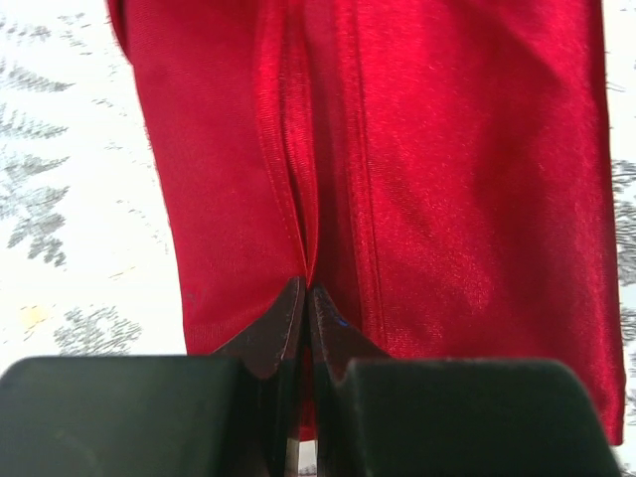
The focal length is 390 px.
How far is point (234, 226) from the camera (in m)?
0.146
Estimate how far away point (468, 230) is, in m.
0.132
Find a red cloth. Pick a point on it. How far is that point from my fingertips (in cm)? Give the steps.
Where the fingertips would meet: pixel (306, 289), depth ≈ 14.9 cm
Red cloth: pixel (400, 153), depth ≈ 13.2 cm
Forward = object depth - fingertip depth = 13.2 - 14.9 = -1.7 cm
Right of the fingertips ≈ 3.2 cm
Down from the fingertips ≈ -4.8 cm
Straight-line distance = sqrt(forward^2 + right^2 + down^2) = sqrt((-1.7)^2 + 3.2^2 + (-4.8)^2) = 6.0 cm
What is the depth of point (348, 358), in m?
0.076
